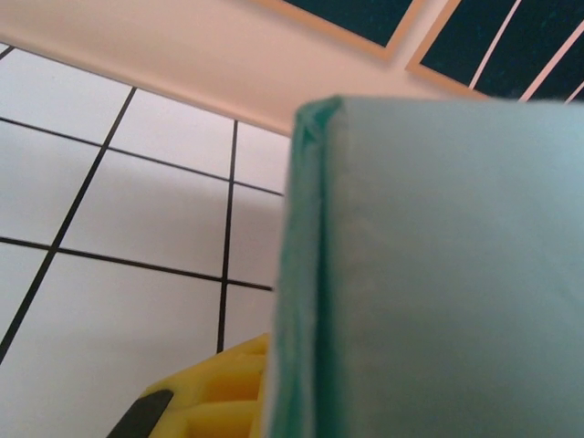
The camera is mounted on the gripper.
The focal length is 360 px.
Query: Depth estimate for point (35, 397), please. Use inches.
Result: approximately 6.1 in
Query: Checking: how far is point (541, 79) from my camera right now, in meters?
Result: approximately 0.402 m
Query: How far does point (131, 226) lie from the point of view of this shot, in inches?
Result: approximately 9.2 in
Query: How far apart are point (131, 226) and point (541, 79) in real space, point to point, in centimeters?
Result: approximately 45.1 cm
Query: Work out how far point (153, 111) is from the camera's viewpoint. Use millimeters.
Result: approximately 326 mm
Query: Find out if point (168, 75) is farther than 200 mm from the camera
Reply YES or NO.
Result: YES
